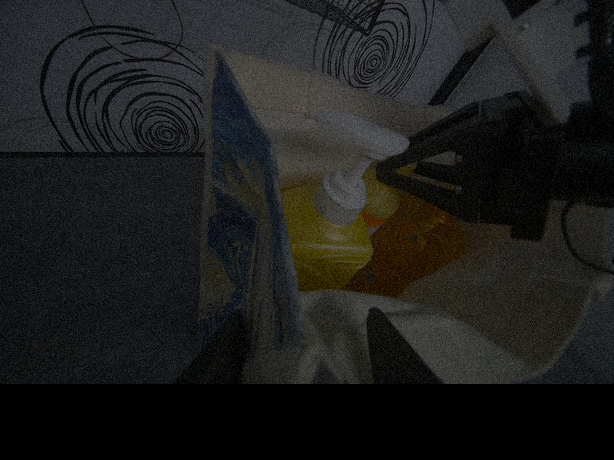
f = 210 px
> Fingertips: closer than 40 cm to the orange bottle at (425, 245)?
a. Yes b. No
a
